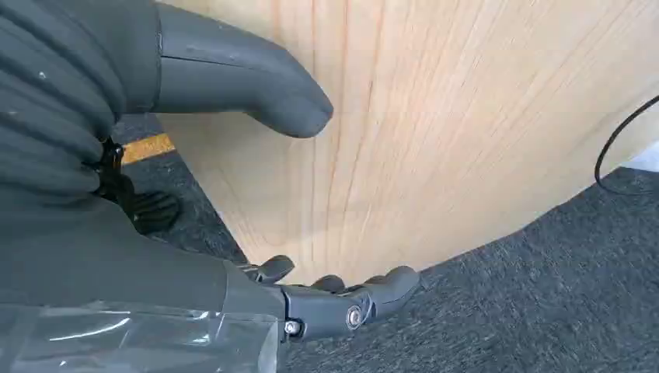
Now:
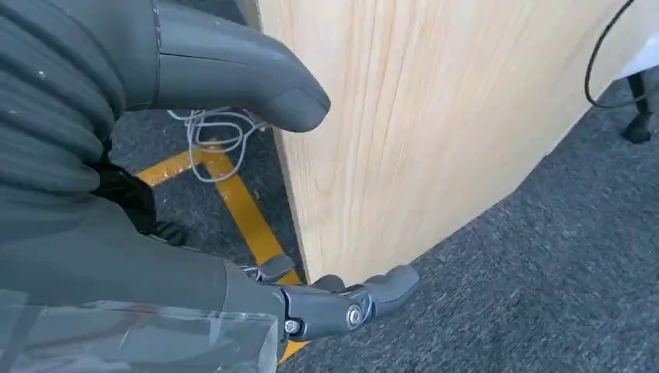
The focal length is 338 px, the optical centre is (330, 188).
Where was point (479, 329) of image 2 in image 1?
[444, 364]
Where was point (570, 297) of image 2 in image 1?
[546, 353]
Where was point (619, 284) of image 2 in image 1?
[602, 351]
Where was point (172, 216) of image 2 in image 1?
[174, 188]
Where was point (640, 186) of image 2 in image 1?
out of view
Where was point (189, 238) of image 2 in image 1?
[186, 213]
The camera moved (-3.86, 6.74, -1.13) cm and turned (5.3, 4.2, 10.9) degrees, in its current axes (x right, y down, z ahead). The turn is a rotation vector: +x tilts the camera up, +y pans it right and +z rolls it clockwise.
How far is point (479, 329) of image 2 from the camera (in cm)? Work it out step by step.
In image 1: (444, 364)
Lens distortion: small
With the camera's turn undone = (444, 364) rotated by (-5.3, -4.2, -10.9) degrees = (457, 377)
Disparity in y = 377 − 329 = 48 px
Pixels from centre = 377 − 188 = 189 px
Depth = (focal length × move down − pixels from centre × move ahead) ÷ disparity = (338 × 6.74 − 189 × (-1.13)) ÷ 48 = (2278.12 − (-213.57)) ÷ 48 = 2491.69 ÷ 48 = 51.9 cm
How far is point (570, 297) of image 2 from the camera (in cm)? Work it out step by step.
In image 1: (546, 353)
Lens distortion: small
With the camera's turn undone = (546, 353) rotated by (-5.3, -4.2, -10.9) degrees = (551, 342)
Disparity in y = 342 − 297 = 45 px
Pixels from centre = 342 − 188 = 154 px
Depth = (focal length × move down − pixels from centre × move ahead) ÷ disparity = (338 × 6.74 − 154 × (-1.13)) ÷ 45 = (2278.12 − (-174.02)) ÷ 45 = 2452.14 ÷ 45 = 54.5 cm
